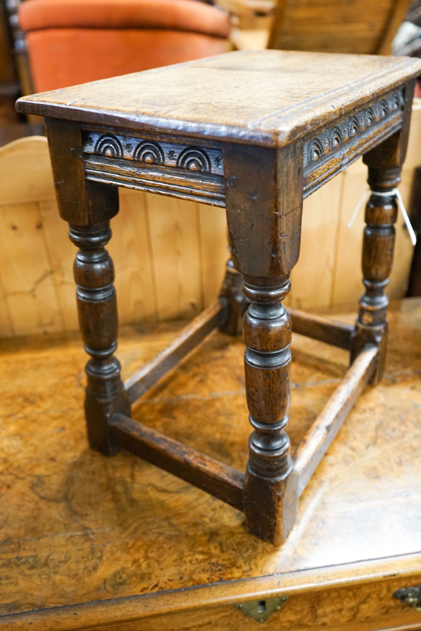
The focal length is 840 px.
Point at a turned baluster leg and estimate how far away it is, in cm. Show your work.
Pixel: (267, 319)
Edge pixels: (264, 149), (270, 540)
Size in pixels = √((270 - 264)² + (540 - 149)²) = 391 px
Physical size ≈ 42.0 cm
Depth = focal length · physical size / size in pixels = 840 · 42.0 / 391 = 90.2 cm
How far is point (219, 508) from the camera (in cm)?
110.4
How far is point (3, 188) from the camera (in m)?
1.34
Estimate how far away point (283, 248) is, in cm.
86.8
